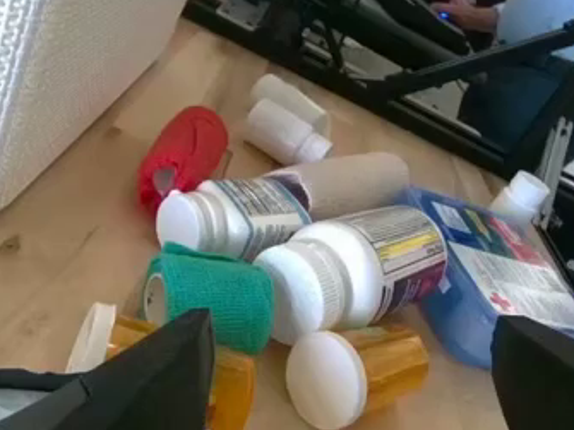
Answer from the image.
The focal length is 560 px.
**Question:** How far must the fingertips go to be at the small white bottle seen at 360,262? No need to be exact.
**Answer:** approx 16 centimetres

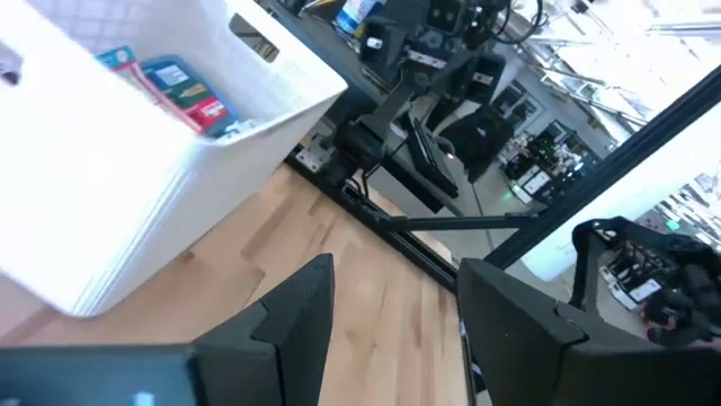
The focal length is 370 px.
**Question:** How far must the fingertips go to be at the box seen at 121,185? No need to be exact.
**Answer:** approx 20 centimetres

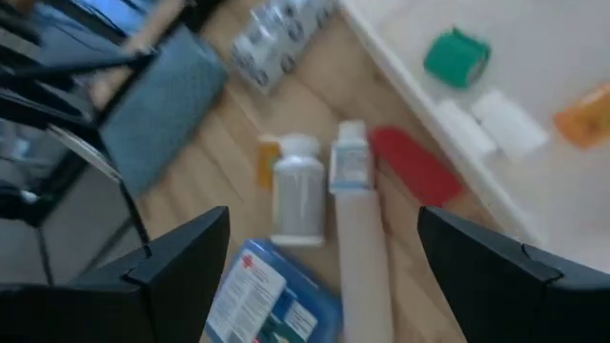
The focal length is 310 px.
**Question:** How far must the fingertips go to be at the small white bottle seen at 350,155? No need to be exact.
**Answer:** approx 26 centimetres

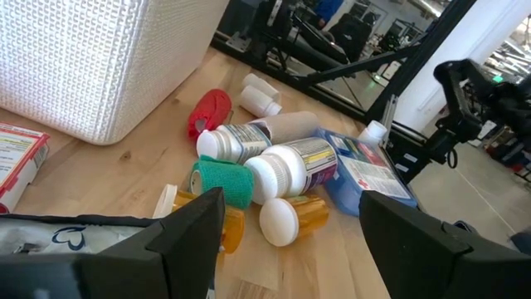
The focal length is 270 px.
**Question:** How far must the fingertips go to be at the green tape roll? No need to be exact.
**Answer:** approx 13 centimetres

